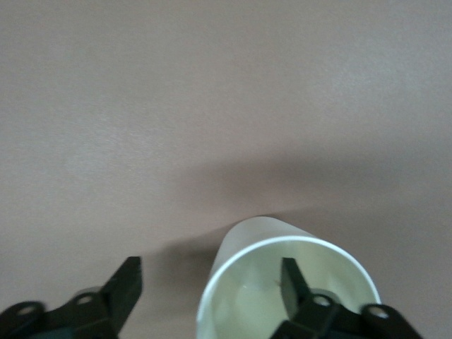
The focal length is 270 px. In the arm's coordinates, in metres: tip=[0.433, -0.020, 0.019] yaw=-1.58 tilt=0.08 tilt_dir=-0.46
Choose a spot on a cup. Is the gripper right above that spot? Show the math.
Cup: pixel (241, 304)
Spot straight below the gripper: (211, 276)
Gap right in the image ≈ 0.019 m
Gap up in the image ≈ -0.026 m
Image right, in the arm's axes = (cos(yaw), sin(yaw)) = (cos(-1.58), sin(-1.58)) = (-0.009, -1.000)
Image up, in the arm's axes = (-sin(yaw), cos(yaw)) = (1.000, -0.009)
Move = gap right · image right + gap up · image up = 0.019 · (-0.009, -1.000) + (-0.026) · (1.000, -0.009) = (-0.026, -0.019) m
Target = tip + move = (0.433, -0.020) + (-0.026, -0.019) = (0.407, -0.039) m
Length of the move = √((-0.026)² + (-0.019)²) = 0.032 m
Lined up (within 0.02 m)? 0.032 ≥ 0.02, so no
